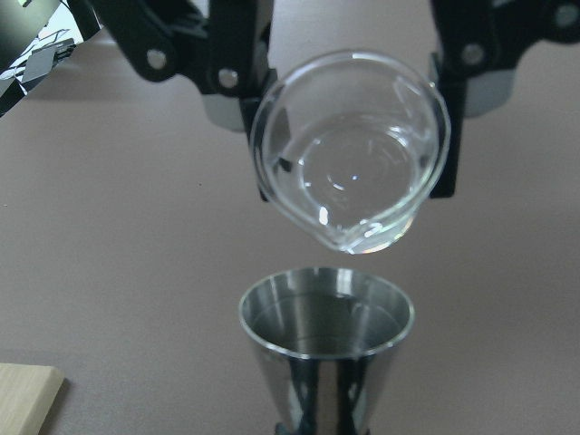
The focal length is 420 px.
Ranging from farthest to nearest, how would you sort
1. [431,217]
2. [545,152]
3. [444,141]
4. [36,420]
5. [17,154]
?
[17,154] > [545,152] > [431,217] > [36,420] > [444,141]

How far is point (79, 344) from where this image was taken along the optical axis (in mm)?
329

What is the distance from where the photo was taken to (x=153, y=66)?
0.369 ft

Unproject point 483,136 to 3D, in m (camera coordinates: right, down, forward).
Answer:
(0.221, -0.096, 0.483)

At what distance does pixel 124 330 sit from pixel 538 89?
0.57 meters

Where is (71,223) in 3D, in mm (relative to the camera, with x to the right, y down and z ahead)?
(-226, 4, 434)

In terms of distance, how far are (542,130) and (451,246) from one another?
0.22 meters

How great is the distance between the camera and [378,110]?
0.421 ft

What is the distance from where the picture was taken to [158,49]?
0.11 meters

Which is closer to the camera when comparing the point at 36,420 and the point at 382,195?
the point at 382,195

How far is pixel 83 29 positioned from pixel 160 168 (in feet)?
1.77

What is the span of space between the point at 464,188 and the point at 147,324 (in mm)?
323

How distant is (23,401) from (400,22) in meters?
0.77

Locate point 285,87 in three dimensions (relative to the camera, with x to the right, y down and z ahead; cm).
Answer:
(-0.2, -4.0, 12.7)

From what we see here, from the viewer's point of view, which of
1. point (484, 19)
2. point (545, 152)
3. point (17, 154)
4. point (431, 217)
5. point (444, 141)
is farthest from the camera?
point (17, 154)

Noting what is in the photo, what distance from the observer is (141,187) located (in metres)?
0.47

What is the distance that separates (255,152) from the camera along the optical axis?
0.13 meters

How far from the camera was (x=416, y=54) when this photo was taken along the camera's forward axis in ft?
2.14

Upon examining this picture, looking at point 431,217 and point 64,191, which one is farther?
point 64,191

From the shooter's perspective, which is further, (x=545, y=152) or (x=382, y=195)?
(x=545, y=152)

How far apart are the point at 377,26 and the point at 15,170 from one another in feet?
2.00

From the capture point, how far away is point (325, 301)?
0.511 feet

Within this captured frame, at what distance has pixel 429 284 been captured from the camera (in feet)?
1.13
